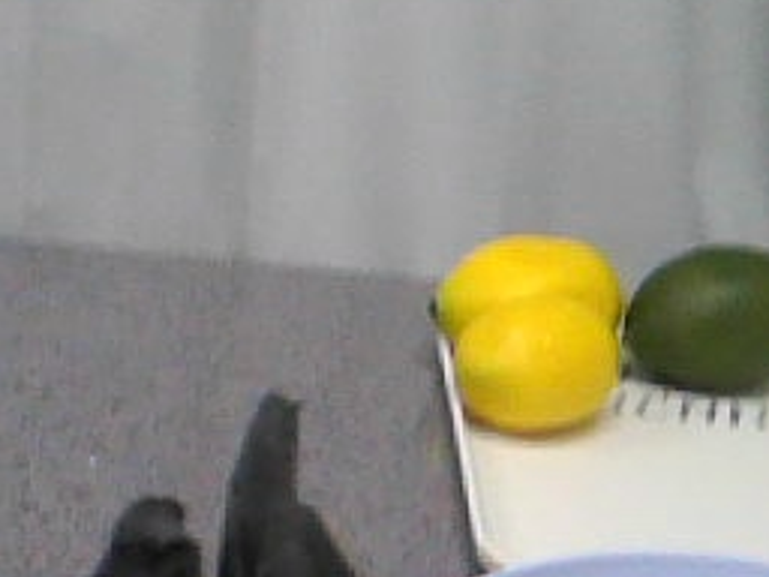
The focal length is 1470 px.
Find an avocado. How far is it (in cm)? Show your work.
Pixel: (725, 317)
Opposite edges: (722, 244), (722, 392)
Apparent span = 392 - 244 = 148 px
Actual span ≈ 6.5 cm
Distance = focal length * actual span / apparent span = 1470 * 6.5 / 148 = 64.6 cm
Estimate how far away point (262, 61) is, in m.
0.784
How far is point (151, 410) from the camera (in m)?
0.608
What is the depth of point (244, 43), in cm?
78.1
